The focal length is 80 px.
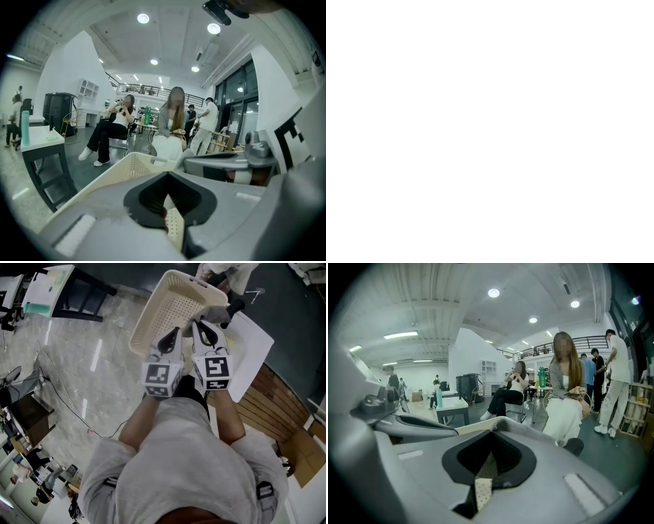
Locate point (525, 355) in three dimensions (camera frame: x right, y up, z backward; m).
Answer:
(2.706, 3.087, -5.746)

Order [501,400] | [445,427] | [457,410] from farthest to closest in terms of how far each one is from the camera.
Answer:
[501,400] → [457,410] → [445,427]

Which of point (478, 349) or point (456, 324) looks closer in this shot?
point (456, 324)

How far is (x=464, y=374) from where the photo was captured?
247.3 centimetres

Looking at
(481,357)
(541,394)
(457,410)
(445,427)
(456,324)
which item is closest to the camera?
(445,427)

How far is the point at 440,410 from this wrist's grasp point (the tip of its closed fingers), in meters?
0.930

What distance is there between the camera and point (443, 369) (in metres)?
4.337

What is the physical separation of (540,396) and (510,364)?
9.766ft

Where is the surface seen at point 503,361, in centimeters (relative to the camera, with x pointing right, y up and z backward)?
(69.6, 186.8, -457.4)

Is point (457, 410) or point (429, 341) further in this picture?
point (429, 341)

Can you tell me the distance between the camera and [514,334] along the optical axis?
5167 millimetres

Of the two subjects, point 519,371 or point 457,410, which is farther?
point 519,371

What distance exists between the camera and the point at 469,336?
3.180 meters

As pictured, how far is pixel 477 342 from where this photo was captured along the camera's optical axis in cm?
344.9

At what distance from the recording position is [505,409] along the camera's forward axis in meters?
1.239

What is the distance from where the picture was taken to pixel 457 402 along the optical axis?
103.7cm

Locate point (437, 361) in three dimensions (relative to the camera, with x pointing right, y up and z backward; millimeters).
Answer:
(-3517, 1900, -4064)

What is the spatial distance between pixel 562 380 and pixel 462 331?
4209 mm

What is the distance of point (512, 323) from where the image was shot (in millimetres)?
4104

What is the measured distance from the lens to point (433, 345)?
275.8 cm

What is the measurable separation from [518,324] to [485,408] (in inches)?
230.83

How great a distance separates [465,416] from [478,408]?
1.250 meters

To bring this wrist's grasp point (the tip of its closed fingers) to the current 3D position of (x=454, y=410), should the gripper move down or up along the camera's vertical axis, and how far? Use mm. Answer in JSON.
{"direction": "down", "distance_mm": 170}

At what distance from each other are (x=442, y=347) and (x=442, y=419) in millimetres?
3989

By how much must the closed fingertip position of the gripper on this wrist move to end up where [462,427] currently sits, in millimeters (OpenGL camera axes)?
(-102, -75, -147)

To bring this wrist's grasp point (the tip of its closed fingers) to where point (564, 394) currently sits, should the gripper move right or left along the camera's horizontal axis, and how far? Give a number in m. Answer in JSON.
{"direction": "right", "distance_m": 0.618}

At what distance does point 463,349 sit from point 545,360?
5167 millimetres
